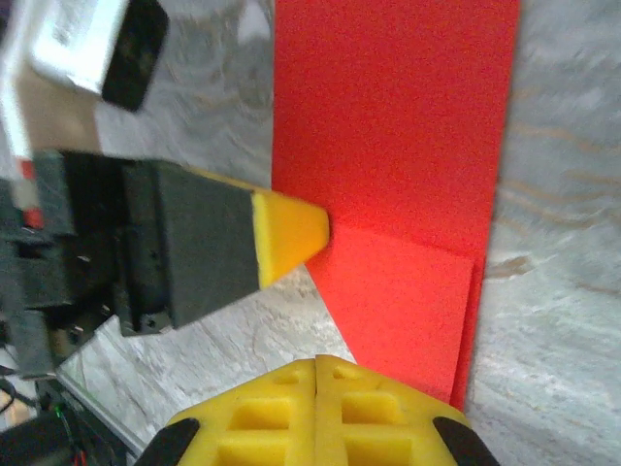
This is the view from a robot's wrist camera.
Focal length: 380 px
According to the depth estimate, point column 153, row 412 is 29.0 centimetres from the camera.
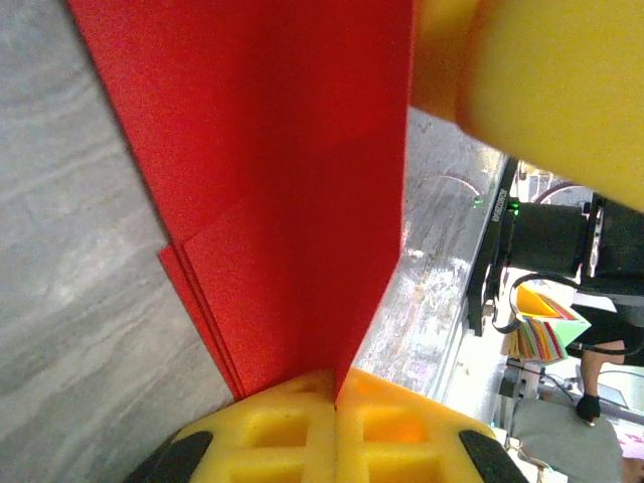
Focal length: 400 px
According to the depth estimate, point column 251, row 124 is 6.8 centimetres from the camera.
